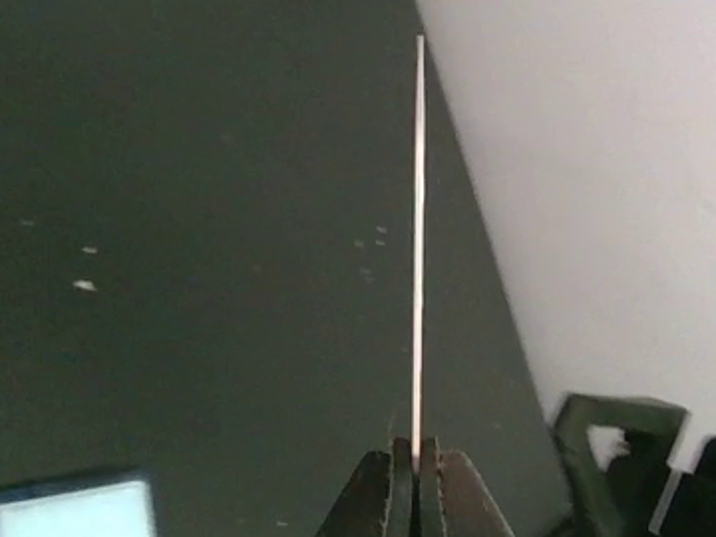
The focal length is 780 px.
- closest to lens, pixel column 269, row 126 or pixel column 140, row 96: pixel column 140, row 96
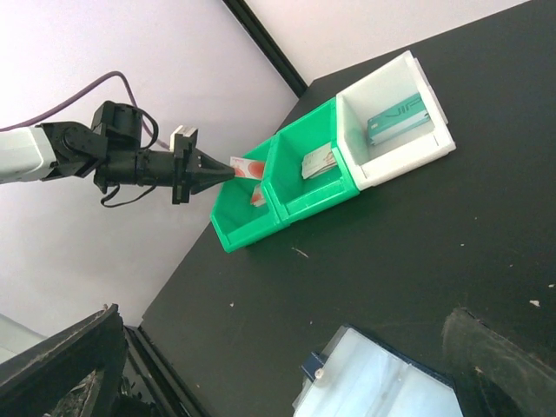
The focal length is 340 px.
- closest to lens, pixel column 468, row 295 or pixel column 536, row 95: pixel column 468, row 295
